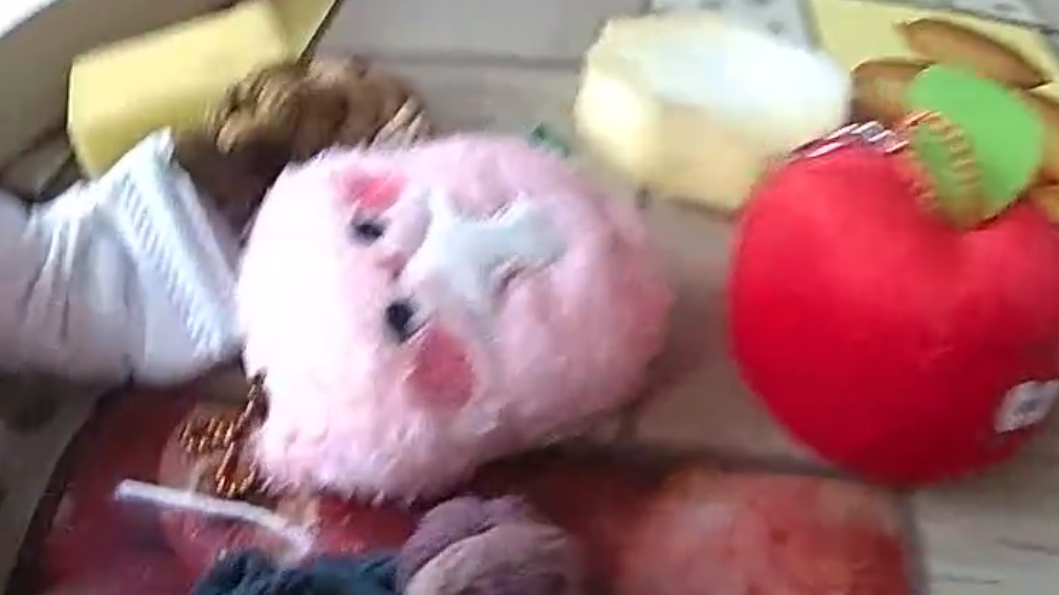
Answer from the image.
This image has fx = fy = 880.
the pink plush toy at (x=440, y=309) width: 7.1cm
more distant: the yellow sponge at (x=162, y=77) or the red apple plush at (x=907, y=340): The yellow sponge
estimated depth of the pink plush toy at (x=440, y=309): 13.1cm
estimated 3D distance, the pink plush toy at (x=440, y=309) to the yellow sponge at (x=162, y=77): 11.6cm
